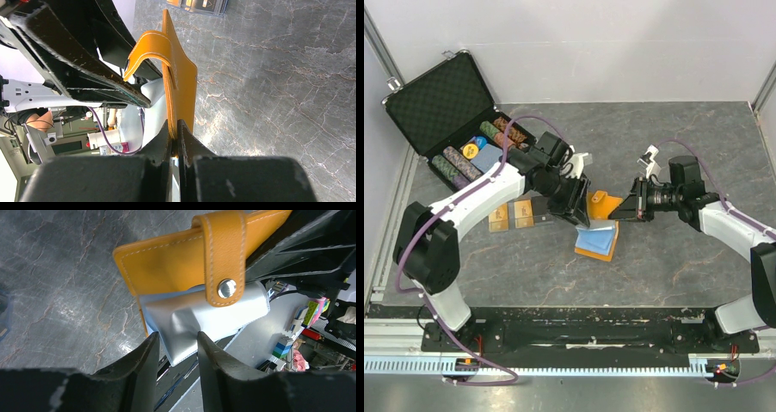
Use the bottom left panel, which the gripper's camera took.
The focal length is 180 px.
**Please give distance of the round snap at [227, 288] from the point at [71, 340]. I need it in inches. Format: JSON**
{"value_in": 9}

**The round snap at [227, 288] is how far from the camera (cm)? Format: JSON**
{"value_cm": 9}

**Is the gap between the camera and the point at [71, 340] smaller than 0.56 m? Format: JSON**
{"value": true}

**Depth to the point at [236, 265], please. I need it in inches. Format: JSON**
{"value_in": 3}

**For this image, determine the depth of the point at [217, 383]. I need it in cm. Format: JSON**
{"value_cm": 7}

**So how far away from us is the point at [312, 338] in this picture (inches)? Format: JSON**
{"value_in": 138}

